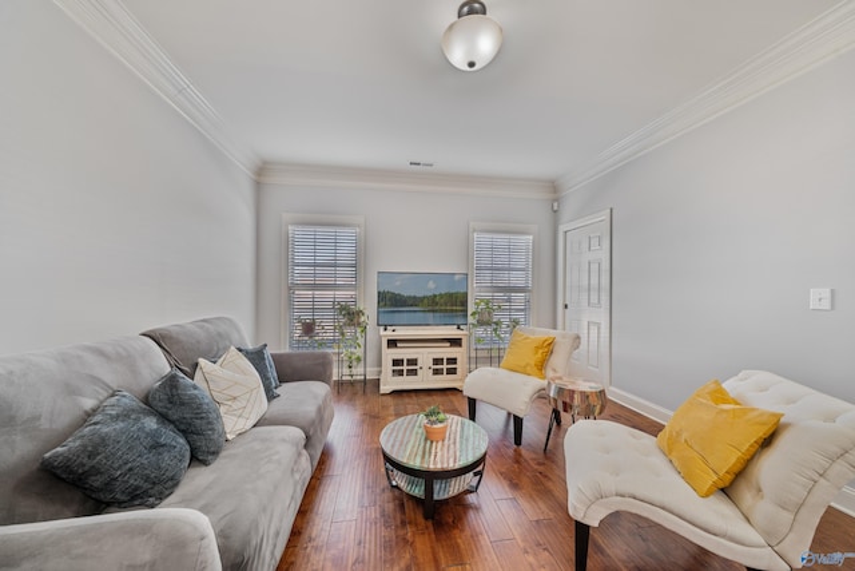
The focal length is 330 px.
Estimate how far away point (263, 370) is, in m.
2.31
